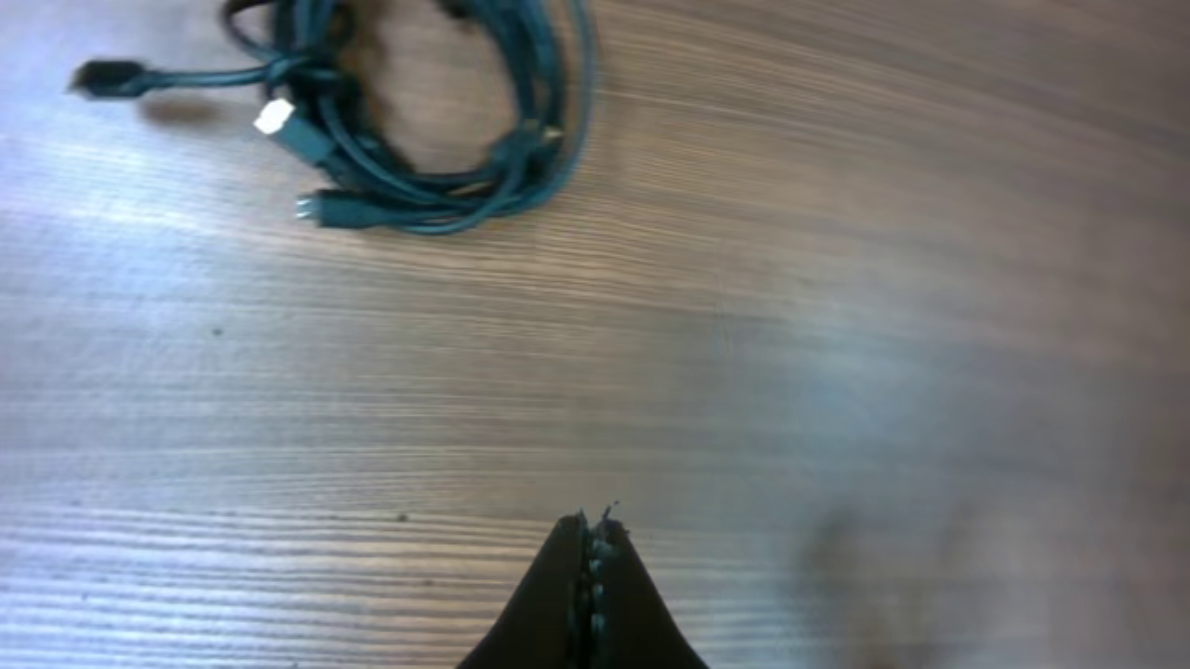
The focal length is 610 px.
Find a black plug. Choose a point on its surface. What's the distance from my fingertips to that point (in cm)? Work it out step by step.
Where the fingertips would meet: at (589, 549), depth ≈ 9.5 cm
Black plug: at (108, 80), depth ≈ 23.3 cm
Forward = object depth − fingertip depth = 23.3 − 9.5 = 13.8 cm
Right of the fingertips ≈ -18.9 cm
Down from the fingertips ≈ -13.4 cm
Straight-line distance = √(forward² + right² + down²) = √(13.8² + (-18.9)² + (-13.4)²) = 27.0 cm
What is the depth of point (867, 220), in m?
0.352
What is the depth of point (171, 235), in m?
0.263
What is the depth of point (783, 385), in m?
0.348
